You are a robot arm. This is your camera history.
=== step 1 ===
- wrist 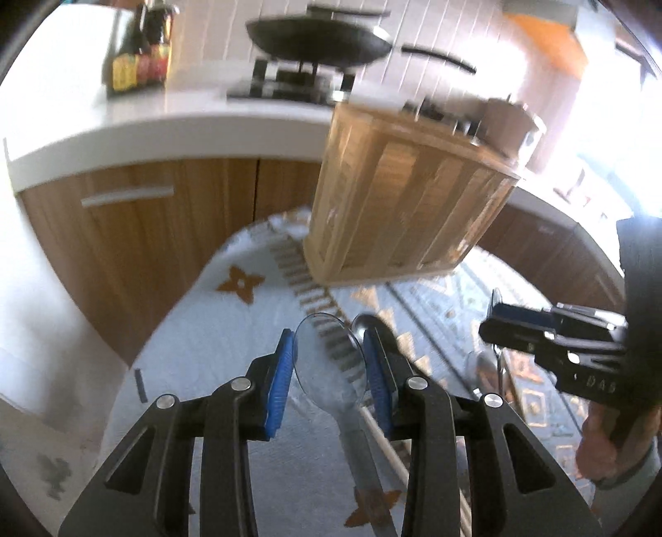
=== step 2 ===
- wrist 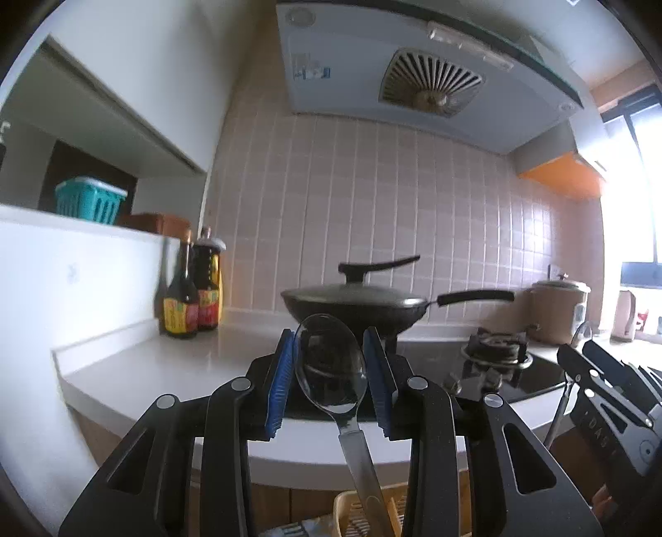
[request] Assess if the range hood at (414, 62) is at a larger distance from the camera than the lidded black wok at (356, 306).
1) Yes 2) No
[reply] 1
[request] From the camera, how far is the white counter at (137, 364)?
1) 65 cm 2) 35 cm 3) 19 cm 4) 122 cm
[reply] 2
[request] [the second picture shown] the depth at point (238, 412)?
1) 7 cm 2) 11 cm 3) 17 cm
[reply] 1
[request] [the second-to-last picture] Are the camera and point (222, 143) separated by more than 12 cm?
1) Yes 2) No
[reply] 1
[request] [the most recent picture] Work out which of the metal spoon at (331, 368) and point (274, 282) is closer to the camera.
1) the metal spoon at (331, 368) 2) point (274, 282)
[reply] 1
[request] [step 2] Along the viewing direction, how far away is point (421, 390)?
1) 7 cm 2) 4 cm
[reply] 1
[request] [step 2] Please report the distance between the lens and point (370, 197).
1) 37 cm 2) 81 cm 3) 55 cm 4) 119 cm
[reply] 2
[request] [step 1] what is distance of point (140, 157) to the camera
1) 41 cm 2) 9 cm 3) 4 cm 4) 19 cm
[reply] 4
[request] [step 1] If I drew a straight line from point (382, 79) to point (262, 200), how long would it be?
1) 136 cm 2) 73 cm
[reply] 2
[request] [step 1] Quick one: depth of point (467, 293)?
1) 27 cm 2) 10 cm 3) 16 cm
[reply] 1
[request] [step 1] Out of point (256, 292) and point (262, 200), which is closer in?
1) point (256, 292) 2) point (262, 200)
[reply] 1
